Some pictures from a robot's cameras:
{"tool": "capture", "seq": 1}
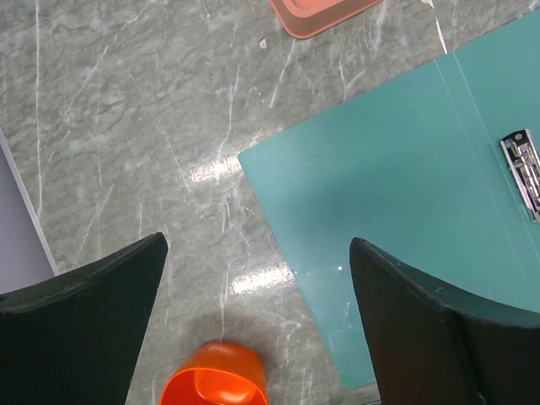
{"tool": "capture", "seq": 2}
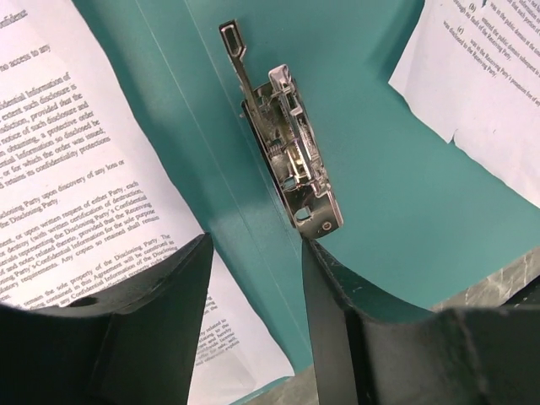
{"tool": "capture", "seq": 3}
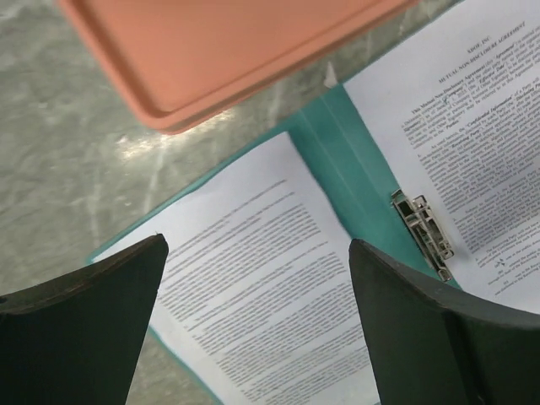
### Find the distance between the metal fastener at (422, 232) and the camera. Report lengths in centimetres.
~30 cm

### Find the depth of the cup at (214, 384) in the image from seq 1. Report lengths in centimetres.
~40 cm

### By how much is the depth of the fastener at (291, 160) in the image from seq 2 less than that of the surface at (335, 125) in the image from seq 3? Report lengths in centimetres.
9 cm

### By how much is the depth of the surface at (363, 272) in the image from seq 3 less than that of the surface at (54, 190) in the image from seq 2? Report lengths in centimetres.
4 cm

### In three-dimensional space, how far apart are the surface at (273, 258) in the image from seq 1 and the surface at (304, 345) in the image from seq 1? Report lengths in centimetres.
~11 cm

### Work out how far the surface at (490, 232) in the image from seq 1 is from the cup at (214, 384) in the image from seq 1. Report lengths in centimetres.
~36 cm

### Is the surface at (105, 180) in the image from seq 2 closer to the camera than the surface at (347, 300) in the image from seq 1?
yes

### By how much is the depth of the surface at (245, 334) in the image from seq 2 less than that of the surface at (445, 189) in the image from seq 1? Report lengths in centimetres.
13 cm

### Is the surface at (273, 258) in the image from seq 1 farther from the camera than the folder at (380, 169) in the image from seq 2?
yes

